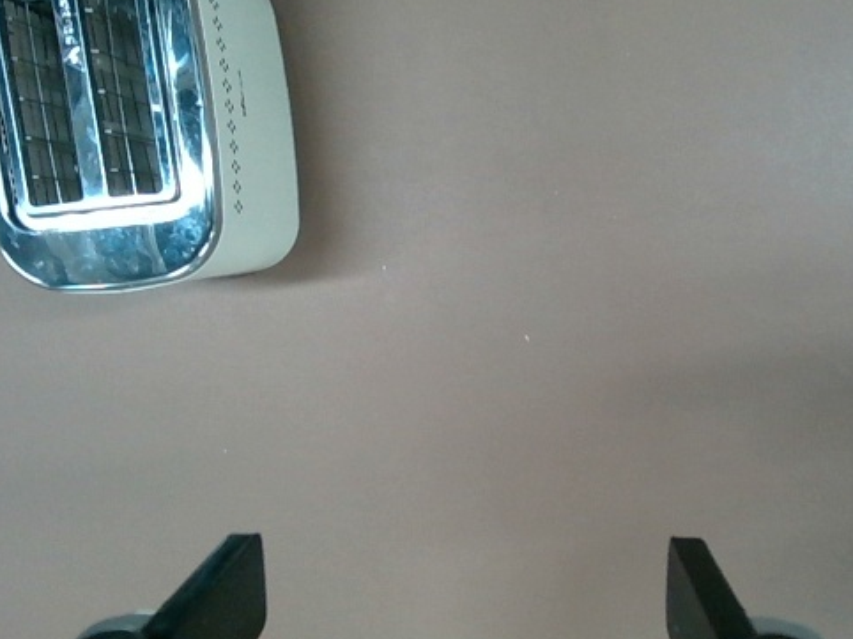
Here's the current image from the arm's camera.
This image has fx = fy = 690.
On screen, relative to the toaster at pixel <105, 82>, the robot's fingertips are lower.
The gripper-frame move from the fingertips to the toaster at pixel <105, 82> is 25.3 centimeters left, 19.1 centimeters up and 29.7 centimeters forward.
